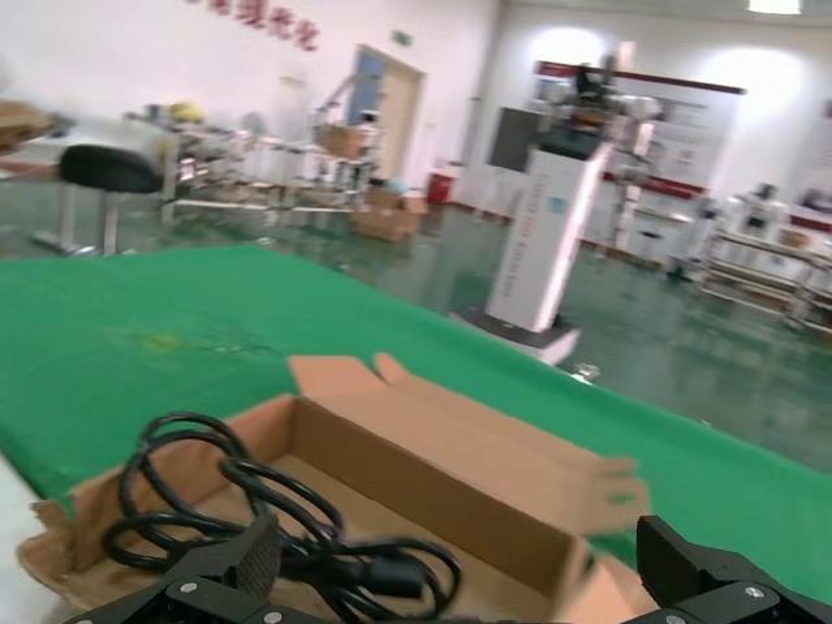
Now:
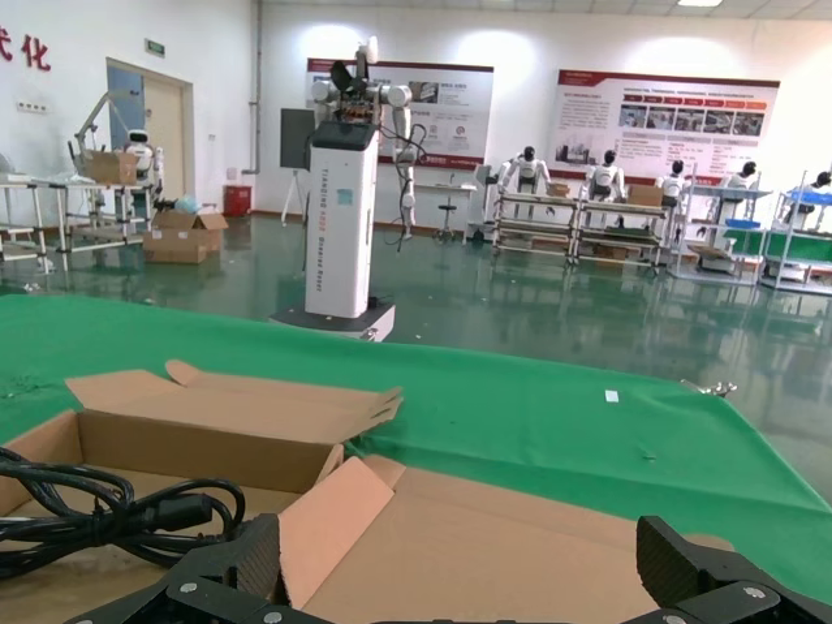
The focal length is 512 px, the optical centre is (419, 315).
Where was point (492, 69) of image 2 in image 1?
[744, 92]
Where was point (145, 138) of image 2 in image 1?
[375, 119]
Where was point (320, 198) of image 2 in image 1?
[529, 203]
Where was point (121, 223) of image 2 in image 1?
[337, 192]
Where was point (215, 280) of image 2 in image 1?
[402, 261]
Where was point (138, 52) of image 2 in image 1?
[386, 41]
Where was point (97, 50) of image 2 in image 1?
[353, 36]
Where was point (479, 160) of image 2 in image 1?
[702, 191]
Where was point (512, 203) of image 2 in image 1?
[730, 245]
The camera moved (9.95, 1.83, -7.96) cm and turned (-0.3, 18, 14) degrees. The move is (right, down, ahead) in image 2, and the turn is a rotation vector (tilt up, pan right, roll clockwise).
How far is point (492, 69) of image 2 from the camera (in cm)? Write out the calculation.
Same point in image 1: (744, 92)
Lens distortion: small
Without the rotation = (744, 92) rotated by (0.3, -18, -14) degrees = (499, 69)
Parallax in x = 499 − 492 = 7 px, too small to triangulate
Depth by eye ≈ 620.6 cm
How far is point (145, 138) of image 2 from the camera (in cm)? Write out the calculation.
Same point in image 1: (375, 119)
Lens distortion: small
Without the rotation = (375, 119) rotated by (0.3, -18, -14) degrees = (150, 136)
Parallax in x = 150 − 145 = 5 px, too small to triangulate
Depth by eye ≈ 518.3 cm
